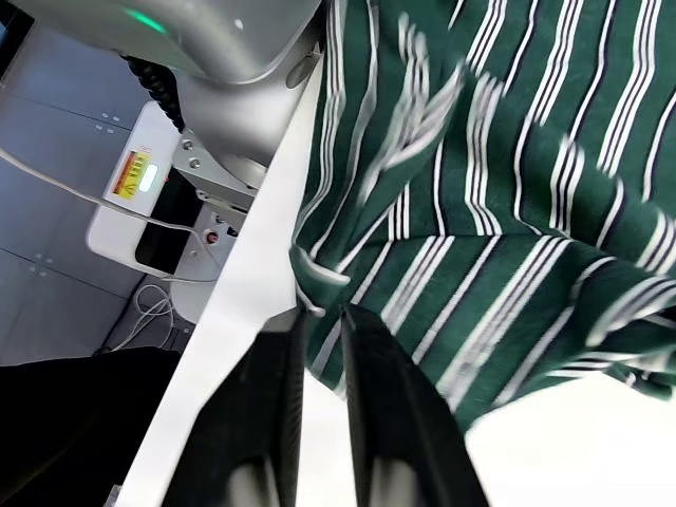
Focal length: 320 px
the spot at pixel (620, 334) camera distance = 13 centimeters
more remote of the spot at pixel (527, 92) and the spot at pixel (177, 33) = The spot at pixel (527, 92)
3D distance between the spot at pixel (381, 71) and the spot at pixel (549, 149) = 9 centimeters
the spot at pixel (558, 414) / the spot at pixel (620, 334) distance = 5 centimeters
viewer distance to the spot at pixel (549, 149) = 15 centimeters
